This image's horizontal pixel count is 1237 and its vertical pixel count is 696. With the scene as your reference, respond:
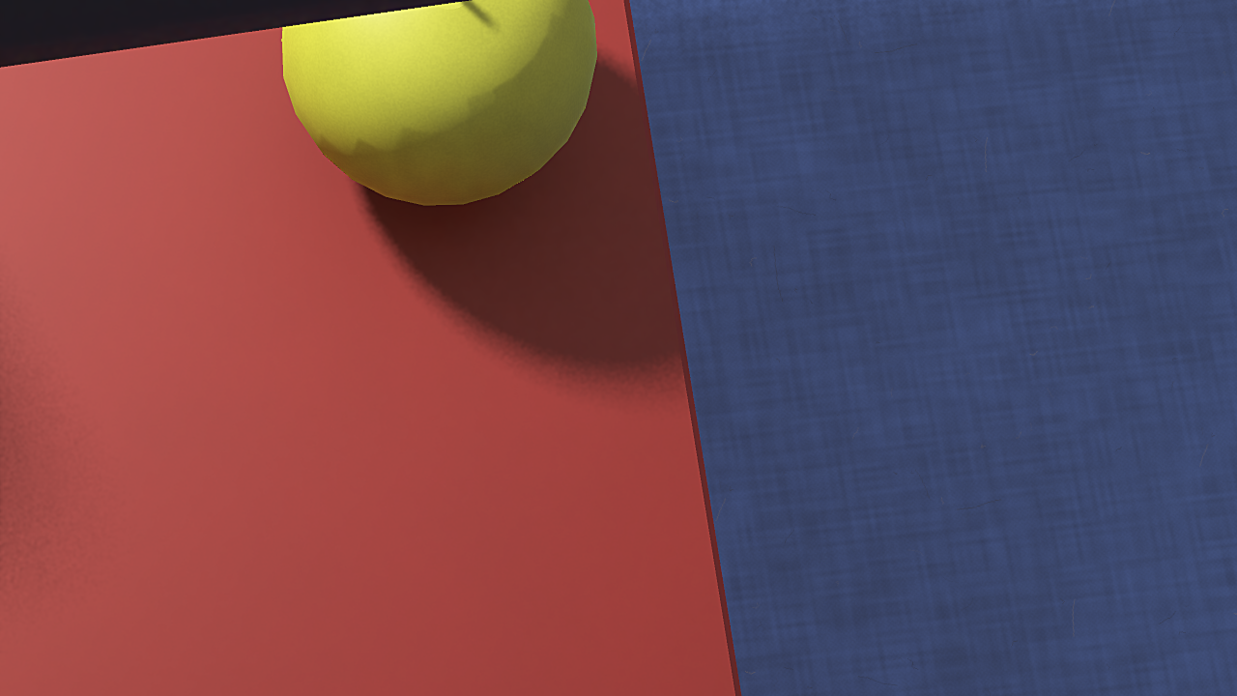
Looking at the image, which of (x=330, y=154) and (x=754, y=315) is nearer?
(x=330, y=154)

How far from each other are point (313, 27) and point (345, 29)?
0.44 inches

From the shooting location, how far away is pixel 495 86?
3.436ft

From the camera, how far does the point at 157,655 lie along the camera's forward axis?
1060 mm

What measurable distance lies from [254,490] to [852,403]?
86.2cm

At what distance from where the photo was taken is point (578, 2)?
1.068m

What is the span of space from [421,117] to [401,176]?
0.022 metres

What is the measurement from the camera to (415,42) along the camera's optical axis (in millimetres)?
1043

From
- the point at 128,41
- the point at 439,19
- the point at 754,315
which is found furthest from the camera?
the point at 754,315

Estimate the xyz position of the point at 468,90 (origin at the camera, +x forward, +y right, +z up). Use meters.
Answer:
(1.046, -0.039, 0.066)

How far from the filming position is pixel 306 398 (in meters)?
1.087

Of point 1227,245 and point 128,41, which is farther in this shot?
point 1227,245

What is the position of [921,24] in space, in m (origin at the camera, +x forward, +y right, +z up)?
(1.983, 0.148, 0.157)

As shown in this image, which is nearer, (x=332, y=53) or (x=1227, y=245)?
(x=332, y=53)

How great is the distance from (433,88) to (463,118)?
11 mm

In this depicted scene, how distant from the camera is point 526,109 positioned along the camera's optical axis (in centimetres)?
105.4

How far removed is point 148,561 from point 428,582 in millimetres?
74

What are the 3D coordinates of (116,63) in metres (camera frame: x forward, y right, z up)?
(1.114, -0.137, 0.078)

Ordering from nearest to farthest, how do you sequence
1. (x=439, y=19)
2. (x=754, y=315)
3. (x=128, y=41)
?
(x=128, y=41), (x=439, y=19), (x=754, y=315)

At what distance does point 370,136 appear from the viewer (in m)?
1.054

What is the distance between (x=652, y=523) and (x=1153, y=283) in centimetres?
90.3

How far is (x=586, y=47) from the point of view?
106.9 cm

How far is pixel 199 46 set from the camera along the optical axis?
3.667 feet
